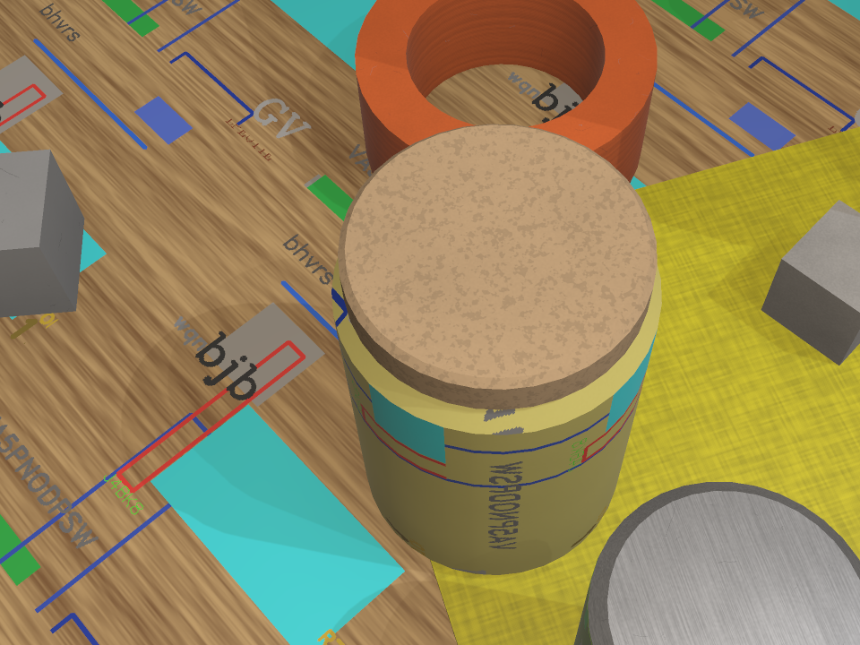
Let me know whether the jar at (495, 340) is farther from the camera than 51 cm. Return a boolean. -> false
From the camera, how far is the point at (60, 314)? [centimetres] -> It's 45 cm away.
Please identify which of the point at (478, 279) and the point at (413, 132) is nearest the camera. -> The point at (478, 279), it seems.
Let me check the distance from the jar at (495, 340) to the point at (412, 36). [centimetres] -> Estimated: 21 cm.
